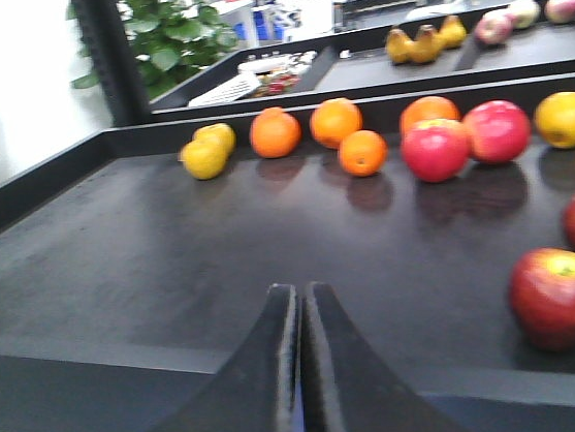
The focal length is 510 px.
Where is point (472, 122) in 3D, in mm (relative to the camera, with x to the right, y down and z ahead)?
(270, -137, 739)

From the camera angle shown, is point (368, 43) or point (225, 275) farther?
point (368, 43)

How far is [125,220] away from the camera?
2.900ft

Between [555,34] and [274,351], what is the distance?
1.553 m

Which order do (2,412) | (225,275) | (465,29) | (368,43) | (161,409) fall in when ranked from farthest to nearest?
(368,43)
(465,29)
(225,275)
(2,412)
(161,409)

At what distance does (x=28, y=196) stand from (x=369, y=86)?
0.725 meters

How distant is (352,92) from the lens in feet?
3.538

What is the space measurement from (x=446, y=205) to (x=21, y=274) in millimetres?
629

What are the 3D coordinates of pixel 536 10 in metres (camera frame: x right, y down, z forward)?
(0.725, -0.599, 1.463)

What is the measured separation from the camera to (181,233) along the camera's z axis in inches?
31.25

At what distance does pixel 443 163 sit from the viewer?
720 millimetres

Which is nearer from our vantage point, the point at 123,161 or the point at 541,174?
the point at 541,174

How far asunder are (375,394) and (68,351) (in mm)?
460

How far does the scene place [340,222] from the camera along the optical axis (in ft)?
2.351

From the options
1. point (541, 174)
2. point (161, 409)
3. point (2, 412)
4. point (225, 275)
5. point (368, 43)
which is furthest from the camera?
point (368, 43)

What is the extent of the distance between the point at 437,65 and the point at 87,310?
1081mm

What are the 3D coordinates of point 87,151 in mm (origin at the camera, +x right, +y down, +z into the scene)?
(-457, -148, 1174)

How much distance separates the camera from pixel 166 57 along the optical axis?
8.120 feet

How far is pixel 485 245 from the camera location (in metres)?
0.592

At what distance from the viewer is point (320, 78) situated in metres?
1.499

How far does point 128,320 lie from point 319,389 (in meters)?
0.570

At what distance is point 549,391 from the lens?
32.1 cm

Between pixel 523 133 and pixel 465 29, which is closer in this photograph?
pixel 523 133
